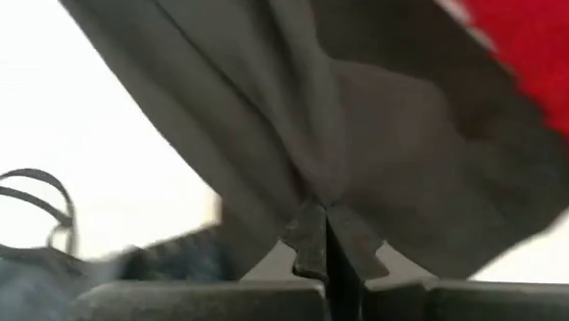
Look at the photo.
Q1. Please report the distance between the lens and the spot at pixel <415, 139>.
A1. 231 millimeters.

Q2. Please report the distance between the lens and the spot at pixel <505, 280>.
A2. 223 millimeters.

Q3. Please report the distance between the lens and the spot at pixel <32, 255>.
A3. 214 millimeters.

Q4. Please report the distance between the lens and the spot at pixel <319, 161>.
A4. 215 millimeters.

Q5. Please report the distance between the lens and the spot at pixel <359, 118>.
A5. 226 millimeters.

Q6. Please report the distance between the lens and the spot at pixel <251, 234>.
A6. 210 millimeters.

